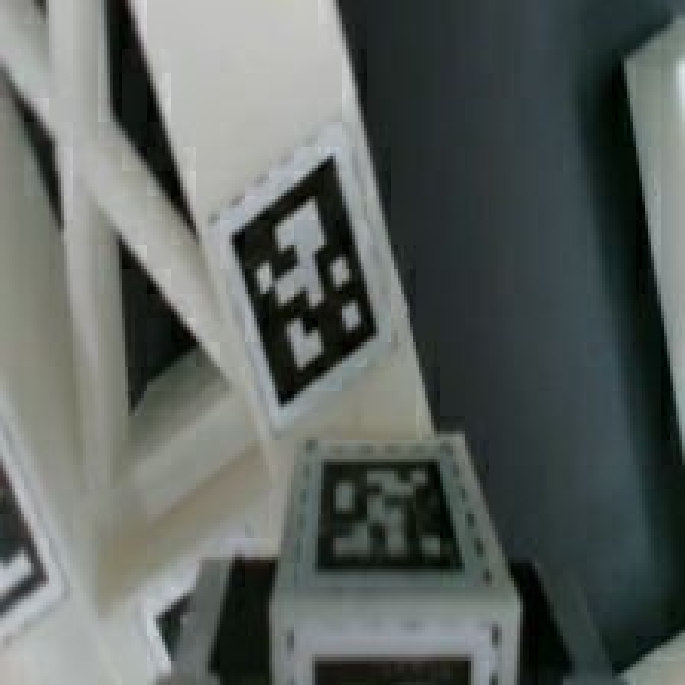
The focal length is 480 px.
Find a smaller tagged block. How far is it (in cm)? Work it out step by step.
Position in the image: (392, 570)
Opposite edges: (279, 561), (503, 561)
Apparent size = 503 - 279 = 224 px
Real size ≈ 3.0 cm
Depth = focal length · real size / apparent size = 480 · 3.0 / 224 = 6.4 cm
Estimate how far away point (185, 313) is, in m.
0.10
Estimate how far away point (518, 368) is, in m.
0.20
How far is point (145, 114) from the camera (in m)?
0.17
